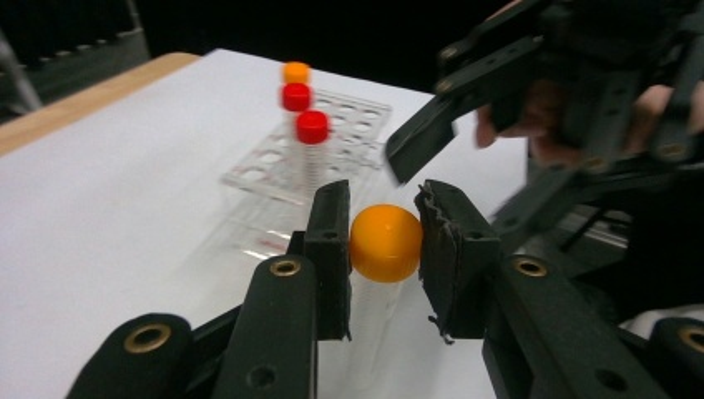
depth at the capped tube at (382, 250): 8.6 centimetres
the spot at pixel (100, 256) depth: 27.6 centimetres
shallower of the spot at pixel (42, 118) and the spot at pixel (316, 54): the spot at pixel (42, 118)
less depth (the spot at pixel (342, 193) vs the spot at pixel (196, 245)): the spot at pixel (342, 193)
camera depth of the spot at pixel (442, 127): 17.3 centimetres
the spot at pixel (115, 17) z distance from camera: 214.3 centimetres
